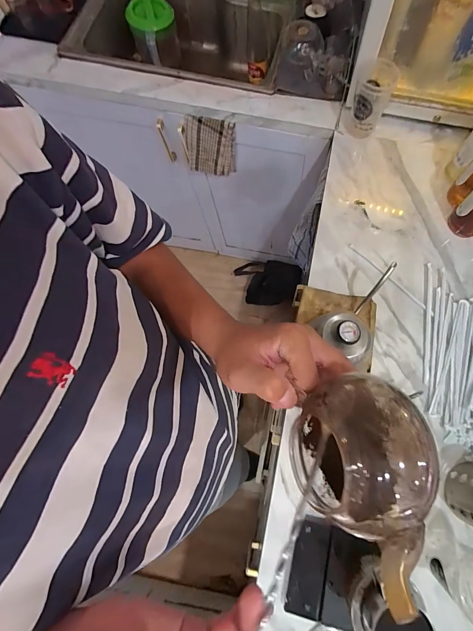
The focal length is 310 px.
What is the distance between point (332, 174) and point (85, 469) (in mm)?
713

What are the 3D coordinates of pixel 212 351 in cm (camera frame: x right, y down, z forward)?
(-1.9, 3.6, 31.6)

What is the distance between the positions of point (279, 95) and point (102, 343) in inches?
32.63

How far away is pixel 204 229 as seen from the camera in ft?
4.661

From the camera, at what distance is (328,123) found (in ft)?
2.374

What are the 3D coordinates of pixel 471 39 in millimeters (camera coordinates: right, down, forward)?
(485, -565, 567)

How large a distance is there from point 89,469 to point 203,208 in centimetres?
119.8

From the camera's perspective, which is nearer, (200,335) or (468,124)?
(200,335)

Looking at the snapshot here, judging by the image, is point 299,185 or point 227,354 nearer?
point 227,354

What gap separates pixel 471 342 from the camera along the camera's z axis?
0.524 meters

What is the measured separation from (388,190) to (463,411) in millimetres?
511

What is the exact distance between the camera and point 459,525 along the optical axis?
46.3 centimetres

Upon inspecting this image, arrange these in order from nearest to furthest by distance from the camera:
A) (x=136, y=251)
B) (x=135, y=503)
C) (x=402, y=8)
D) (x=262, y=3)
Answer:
(x=135, y=503), (x=136, y=251), (x=402, y=8), (x=262, y=3)

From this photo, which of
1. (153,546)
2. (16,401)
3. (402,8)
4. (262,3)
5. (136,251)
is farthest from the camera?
(262,3)

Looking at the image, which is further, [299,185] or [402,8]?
[299,185]

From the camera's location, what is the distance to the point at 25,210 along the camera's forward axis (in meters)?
0.199

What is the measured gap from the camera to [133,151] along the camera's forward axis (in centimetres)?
106.0

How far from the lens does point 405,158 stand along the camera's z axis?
2.204ft

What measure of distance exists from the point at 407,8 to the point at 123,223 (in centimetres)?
70.5

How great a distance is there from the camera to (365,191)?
695 millimetres

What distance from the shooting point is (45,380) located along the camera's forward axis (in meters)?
0.187

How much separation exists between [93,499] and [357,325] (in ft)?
1.238

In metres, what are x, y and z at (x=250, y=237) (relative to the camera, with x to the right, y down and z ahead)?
(0.080, -0.339, 1.331)
